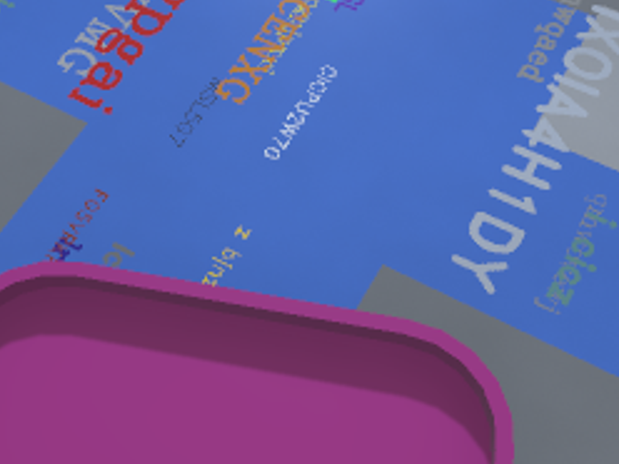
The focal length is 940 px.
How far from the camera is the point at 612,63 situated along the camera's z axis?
32.7 centimetres

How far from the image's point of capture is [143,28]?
13.30 inches

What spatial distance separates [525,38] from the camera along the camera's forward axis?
33.3cm

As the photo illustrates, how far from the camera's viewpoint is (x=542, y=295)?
0.283 meters

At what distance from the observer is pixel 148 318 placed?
278 mm

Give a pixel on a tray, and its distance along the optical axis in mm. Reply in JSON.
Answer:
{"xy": [200, 425], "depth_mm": 261}

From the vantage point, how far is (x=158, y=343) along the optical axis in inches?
10.78

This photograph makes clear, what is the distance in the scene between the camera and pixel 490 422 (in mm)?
258
